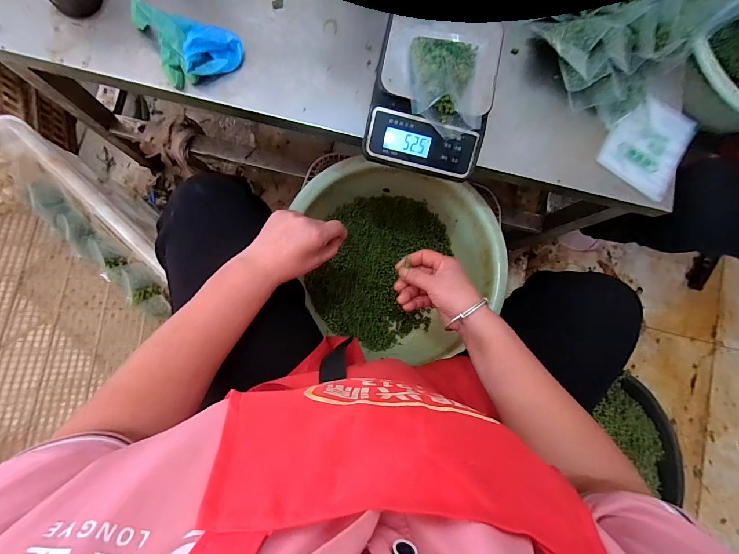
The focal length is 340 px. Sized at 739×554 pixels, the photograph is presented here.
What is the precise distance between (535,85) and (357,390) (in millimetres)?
504

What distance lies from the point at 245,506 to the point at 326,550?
51 mm

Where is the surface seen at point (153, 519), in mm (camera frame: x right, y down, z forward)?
(-99, 111, 154)

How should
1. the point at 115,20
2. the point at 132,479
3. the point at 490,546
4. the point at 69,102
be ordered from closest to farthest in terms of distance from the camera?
the point at 490,546, the point at 132,479, the point at 115,20, the point at 69,102

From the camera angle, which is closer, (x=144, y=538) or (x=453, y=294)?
(x=144, y=538)

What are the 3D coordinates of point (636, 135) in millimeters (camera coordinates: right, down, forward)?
(394, -210, 497)

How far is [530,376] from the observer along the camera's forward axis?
348 millimetres

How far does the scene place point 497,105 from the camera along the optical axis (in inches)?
19.46

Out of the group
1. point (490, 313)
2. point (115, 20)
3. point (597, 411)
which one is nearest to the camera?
point (490, 313)

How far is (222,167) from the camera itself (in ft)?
2.83

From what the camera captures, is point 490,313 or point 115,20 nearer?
point 490,313

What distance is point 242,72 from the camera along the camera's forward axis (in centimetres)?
44.8

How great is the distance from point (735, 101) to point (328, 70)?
63.0cm

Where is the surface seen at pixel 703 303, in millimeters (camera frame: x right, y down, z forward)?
(1015, 82, 1023)

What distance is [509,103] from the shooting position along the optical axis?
494mm

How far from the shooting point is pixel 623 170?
485 millimetres

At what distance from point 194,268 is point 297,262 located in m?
0.13

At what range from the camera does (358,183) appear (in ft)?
2.13

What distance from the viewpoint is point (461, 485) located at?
0.17 metres

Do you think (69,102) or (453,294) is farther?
(69,102)

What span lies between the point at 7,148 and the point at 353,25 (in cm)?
56.2

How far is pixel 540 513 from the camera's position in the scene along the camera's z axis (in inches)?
6.76

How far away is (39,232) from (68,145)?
375 mm
